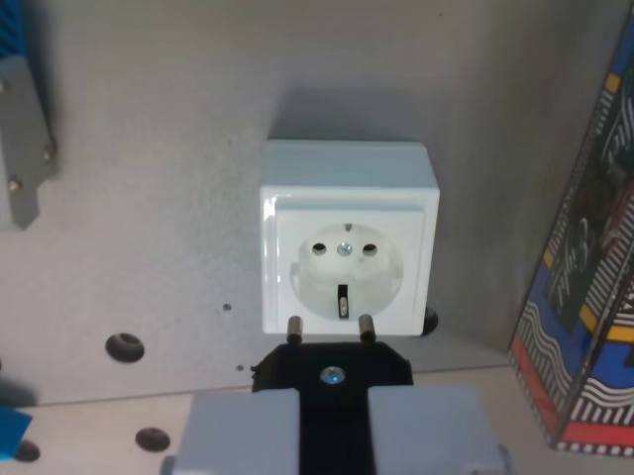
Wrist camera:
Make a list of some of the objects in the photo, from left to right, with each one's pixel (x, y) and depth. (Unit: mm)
blue plastic part: [14, 425], 287 mm
gray metal bracket: [26, 143], 214 mm
white power socket: [348, 228], 217 mm
colorful patterned box: [572, 348], 225 mm

